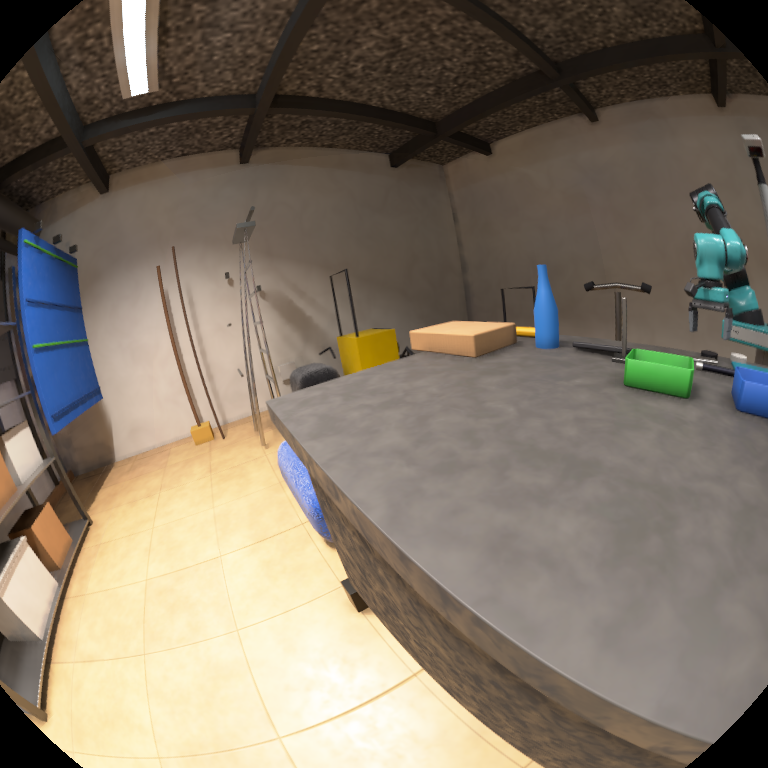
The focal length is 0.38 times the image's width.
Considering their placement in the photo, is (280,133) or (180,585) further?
(280,133)

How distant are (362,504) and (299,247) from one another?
3.211m

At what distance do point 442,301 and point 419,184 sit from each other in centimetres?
180.0

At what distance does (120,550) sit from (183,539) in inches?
18.98

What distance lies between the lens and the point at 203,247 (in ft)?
7.674

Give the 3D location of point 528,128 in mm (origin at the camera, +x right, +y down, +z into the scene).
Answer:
(1807, -3196, 2368)

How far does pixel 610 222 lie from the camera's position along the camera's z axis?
2165 mm

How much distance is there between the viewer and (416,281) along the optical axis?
149.78 inches

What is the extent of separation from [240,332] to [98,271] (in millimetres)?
1748

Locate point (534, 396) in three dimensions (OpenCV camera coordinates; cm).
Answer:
(24.0, 2.0, 42.6)

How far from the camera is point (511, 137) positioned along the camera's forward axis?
2.625 m

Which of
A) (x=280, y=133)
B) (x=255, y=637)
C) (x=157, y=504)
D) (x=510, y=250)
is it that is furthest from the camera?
(x=510, y=250)

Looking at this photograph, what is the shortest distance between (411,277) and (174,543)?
3778 millimetres

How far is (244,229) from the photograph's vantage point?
1.762 m

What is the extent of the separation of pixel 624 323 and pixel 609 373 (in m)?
0.136

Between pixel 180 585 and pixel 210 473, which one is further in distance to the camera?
pixel 210 473

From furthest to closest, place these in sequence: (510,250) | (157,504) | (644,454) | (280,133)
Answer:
1. (510,250)
2. (280,133)
3. (157,504)
4. (644,454)

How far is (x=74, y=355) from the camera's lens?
1.392 metres

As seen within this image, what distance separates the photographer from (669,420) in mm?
259

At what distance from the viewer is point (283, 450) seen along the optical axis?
1.442 m

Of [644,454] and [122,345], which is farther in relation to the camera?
[122,345]

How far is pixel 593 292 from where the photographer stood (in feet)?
8.720

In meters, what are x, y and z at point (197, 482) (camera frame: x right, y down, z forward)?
(-1.328, 0.701, 1.722)
